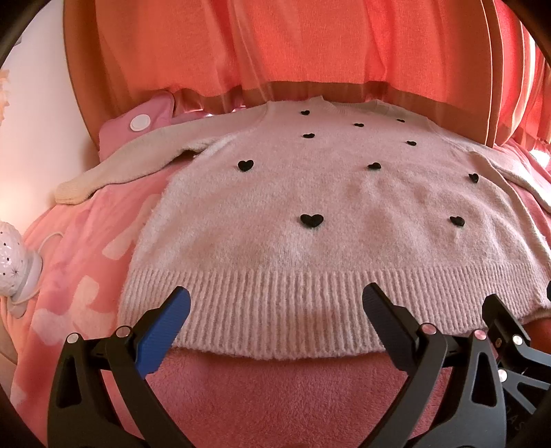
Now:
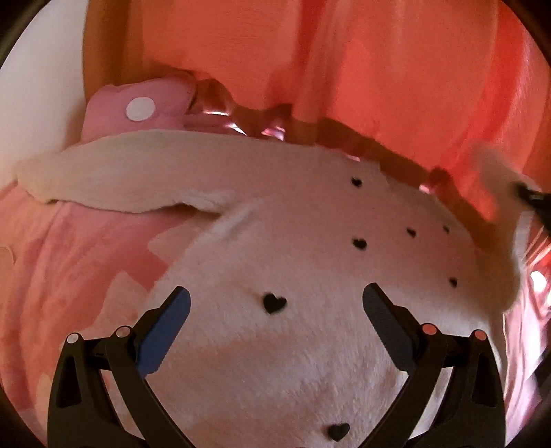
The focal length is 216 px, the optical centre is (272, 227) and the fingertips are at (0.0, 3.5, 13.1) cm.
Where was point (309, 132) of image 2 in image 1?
[259, 95]
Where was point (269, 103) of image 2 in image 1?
[225, 88]
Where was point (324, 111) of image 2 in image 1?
[263, 77]
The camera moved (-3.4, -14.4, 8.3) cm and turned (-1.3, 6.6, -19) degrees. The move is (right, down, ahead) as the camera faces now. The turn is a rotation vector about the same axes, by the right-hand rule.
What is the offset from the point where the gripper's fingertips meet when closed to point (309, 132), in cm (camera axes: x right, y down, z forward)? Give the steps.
In image 1: (259, 95)
Lens distortion: too large to triangulate
Estimated depth: about 31.5 cm
Right of the camera: about 5.9 cm
Down from the camera: about -14.9 cm
Offset = (right, down, depth) - fingertips = (5.9, -14.9, 31.5) - (0.0, 3.5, 13.1) = (5.9, -18.4, 18.4) cm
Between the fingers? no
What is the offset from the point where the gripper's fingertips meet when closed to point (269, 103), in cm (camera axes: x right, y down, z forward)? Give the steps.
In image 1: (225, 88)
Lens distortion: too large to triangulate
Estimated depth: about 28.5 cm
Right of the camera: about -0.4 cm
Down from the camera: about -18.5 cm
Offset = (right, down, depth) - fingertips = (-0.4, -18.5, 28.5) - (0.0, 3.5, 13.1) = (-0.4, -22.0, 15.4) cm
Between the fingers? no
